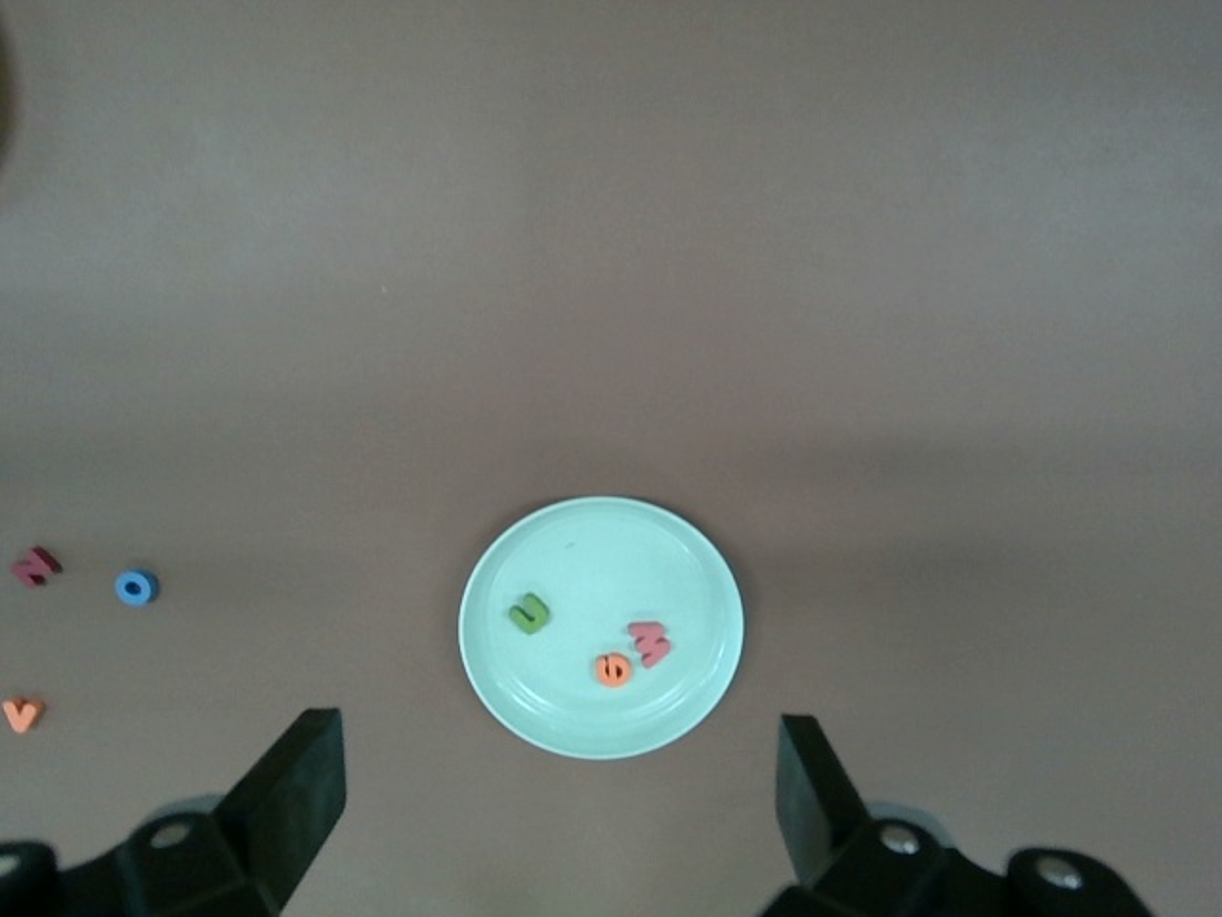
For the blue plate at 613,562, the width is 0.197 metres.
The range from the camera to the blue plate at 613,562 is 0.521 metres.
